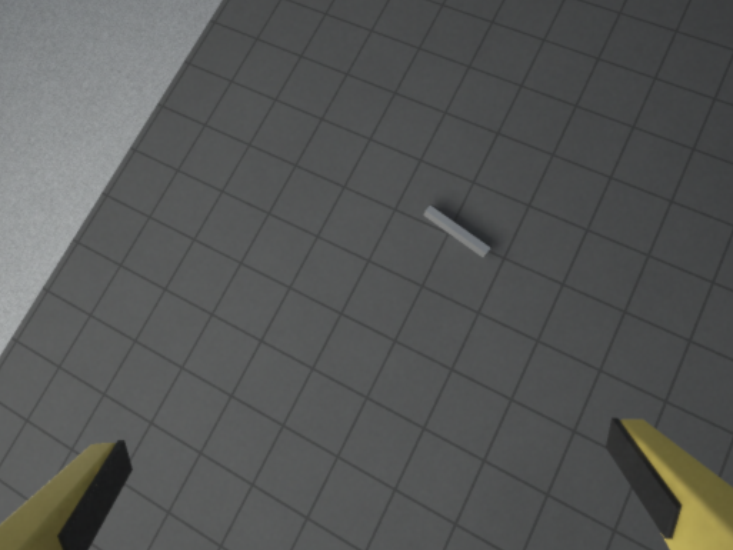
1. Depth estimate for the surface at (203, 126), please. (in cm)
32.3 cm
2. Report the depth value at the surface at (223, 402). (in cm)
28.3 cm
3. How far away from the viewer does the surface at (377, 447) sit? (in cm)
26.7 cm
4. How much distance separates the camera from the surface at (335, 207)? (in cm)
29.9 cm
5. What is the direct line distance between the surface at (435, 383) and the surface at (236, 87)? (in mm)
228 mm
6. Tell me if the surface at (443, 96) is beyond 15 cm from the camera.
Yes
